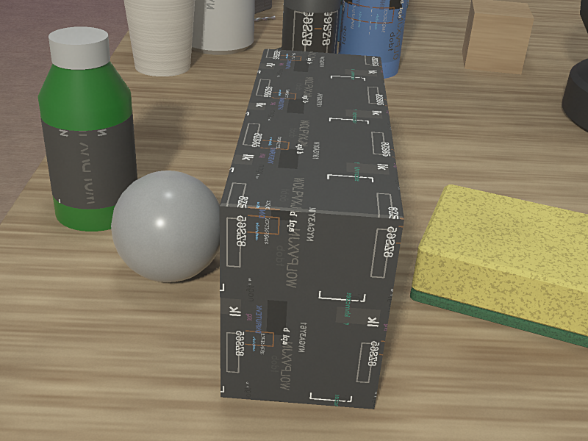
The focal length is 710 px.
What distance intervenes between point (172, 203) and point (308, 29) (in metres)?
0.300

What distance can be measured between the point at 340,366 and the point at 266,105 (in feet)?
0.405

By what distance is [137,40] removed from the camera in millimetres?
601

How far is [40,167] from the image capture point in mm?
467

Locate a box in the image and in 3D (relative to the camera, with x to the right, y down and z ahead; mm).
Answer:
[309,234], at (6, 5, 256)

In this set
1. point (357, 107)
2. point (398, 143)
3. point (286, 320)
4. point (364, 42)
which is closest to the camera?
point (286, 320)

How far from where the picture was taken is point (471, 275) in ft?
1.135

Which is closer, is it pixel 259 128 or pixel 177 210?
pixel 259 128

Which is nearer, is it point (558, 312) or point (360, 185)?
point (360, 185)

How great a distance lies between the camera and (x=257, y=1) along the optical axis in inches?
30.90

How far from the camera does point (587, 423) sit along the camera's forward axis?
0.301m

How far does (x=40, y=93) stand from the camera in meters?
0.377

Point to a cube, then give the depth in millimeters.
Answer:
(497, 36), 652 millimeters

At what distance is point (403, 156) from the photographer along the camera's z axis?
508mm

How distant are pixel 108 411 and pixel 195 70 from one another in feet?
1.315

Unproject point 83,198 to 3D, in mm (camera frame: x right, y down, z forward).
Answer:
(-117, -12, 394)

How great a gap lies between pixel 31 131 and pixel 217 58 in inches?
58.14

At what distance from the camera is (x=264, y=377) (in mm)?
295

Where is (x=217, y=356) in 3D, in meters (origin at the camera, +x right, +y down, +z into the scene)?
(-0.035, 0.062, 0.324)
